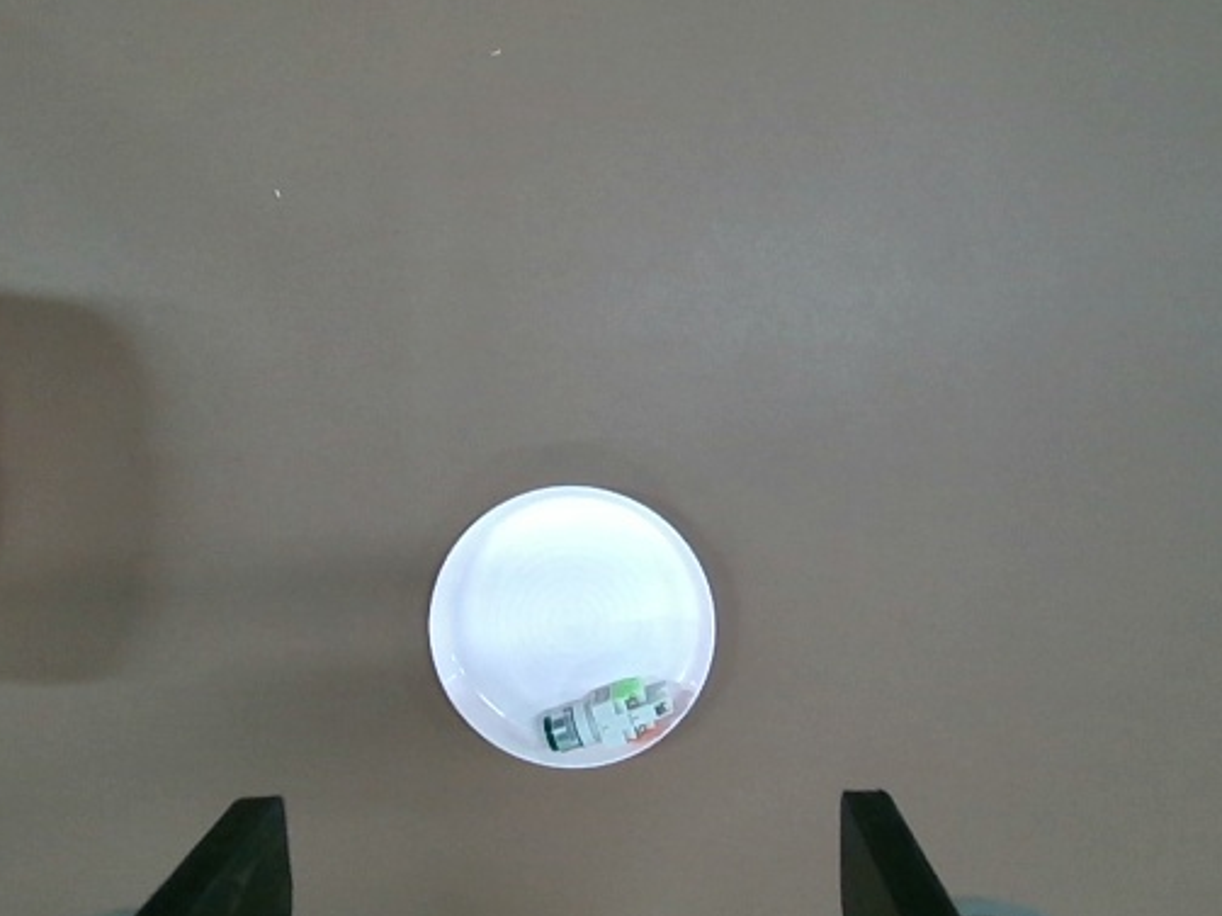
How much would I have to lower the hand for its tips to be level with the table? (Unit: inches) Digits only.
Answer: 17.9
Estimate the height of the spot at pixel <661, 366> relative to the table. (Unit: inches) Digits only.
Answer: 0.0
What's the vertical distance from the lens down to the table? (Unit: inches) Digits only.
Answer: 24.1
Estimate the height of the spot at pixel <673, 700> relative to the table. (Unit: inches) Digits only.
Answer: 0.7
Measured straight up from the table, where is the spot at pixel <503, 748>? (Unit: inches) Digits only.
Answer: 0.7
